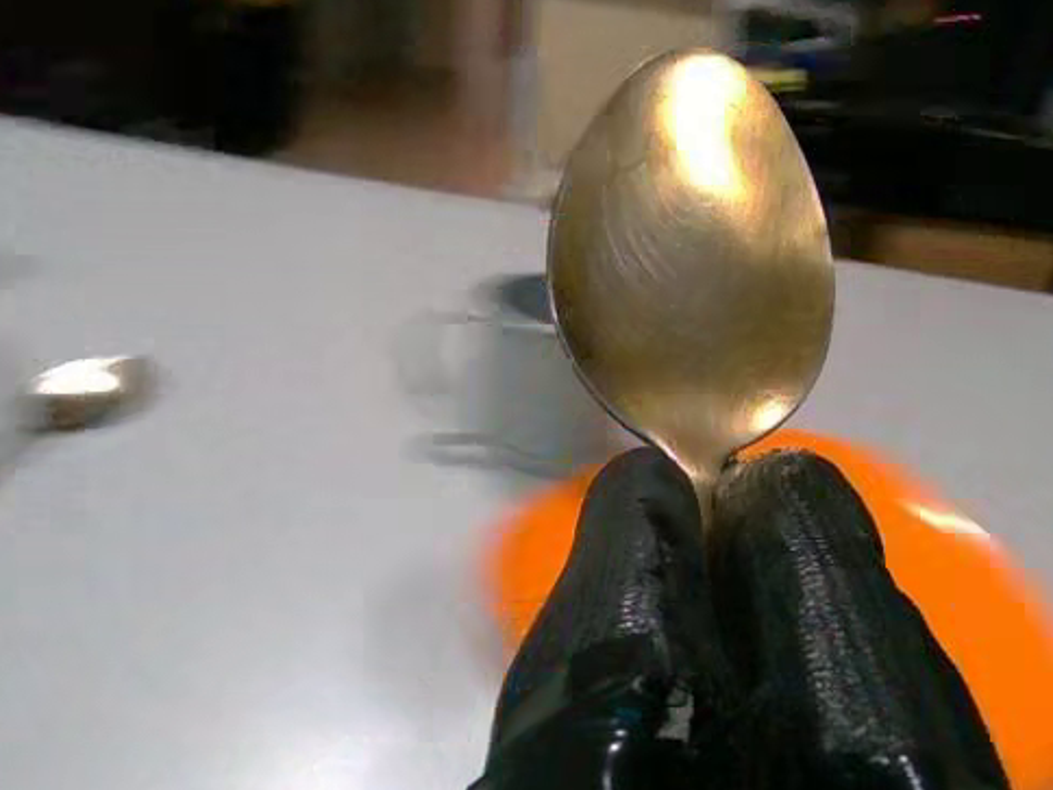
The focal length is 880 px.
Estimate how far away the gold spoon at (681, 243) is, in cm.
11.7
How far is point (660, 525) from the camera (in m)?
0.077
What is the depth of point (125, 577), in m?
0.339
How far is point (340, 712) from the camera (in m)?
0.297
